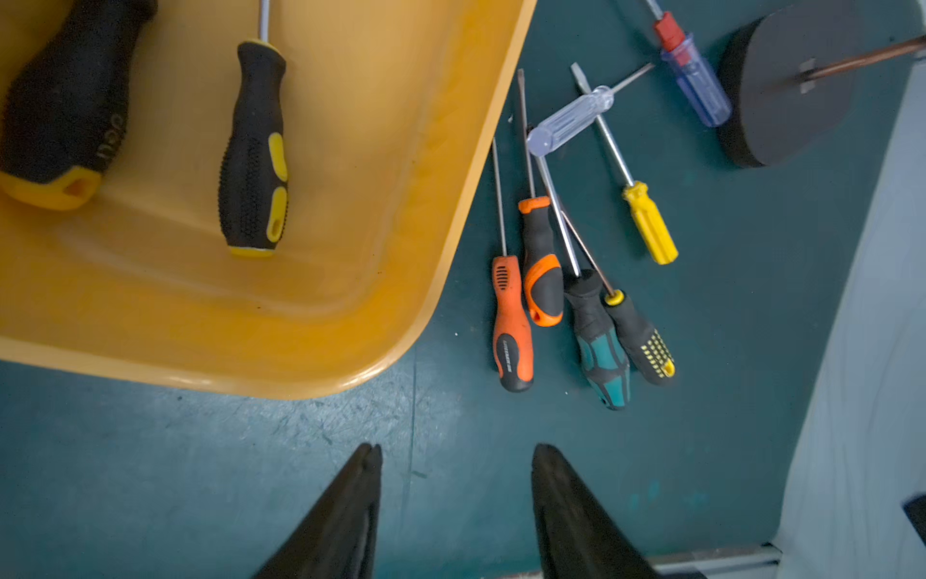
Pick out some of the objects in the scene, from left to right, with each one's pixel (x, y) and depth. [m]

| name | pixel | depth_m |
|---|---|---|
| black yellow screwdriver | [253, 199] | 0.135 |
| yellow plastic bin | [392, 108] | 0.171 |
| orange screwdriver | [512, 343] | 0.203 |
| black orange screwdriver | [543, 278] | 0.205 |
| clear handle screwdriver | [561, 126] | 0.205 |
| teal black screwdriver | [605, 364] | 0.224 |
| black yellow screwdriver | [643, 343] | 0.245 |
| yellow screwdriver | [648, 220] | 0.239 |

